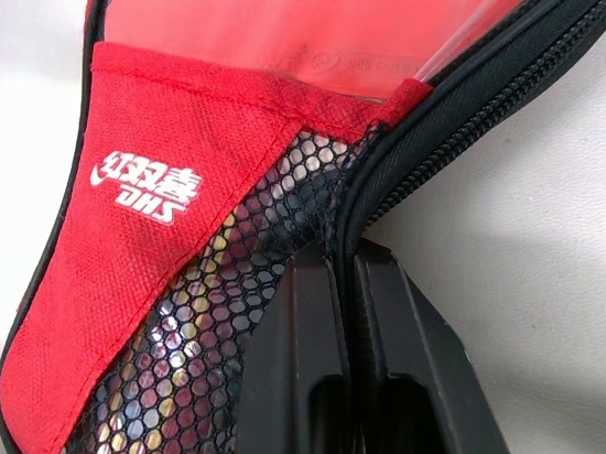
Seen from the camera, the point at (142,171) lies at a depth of 116 millimetres.
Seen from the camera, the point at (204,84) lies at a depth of 118 millimetres.
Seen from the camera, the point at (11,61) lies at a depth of 191 millimetres.
